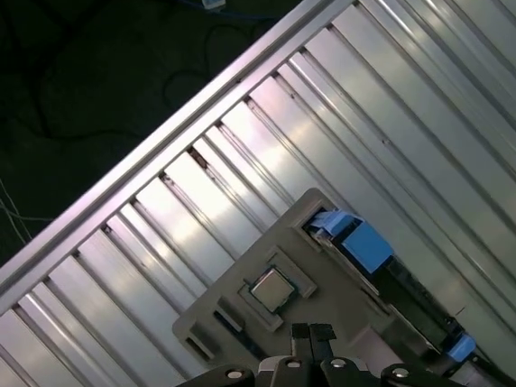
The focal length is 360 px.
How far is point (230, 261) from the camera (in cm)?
37.1
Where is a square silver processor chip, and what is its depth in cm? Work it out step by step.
Pixel: (271, 290)
Opposite edges: (260, 278), (285, 302)
Apparent size = √((285 − 260)² + (302 − 278)²) = 35 px
Physical size ≈ 3.5 cm
Distance from the camera = focal length × physical size ÷ apparent size = 360 × 3.5 ÷ 35 = 36.0 cm
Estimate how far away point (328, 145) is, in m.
0.38
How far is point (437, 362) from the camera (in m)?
0.35
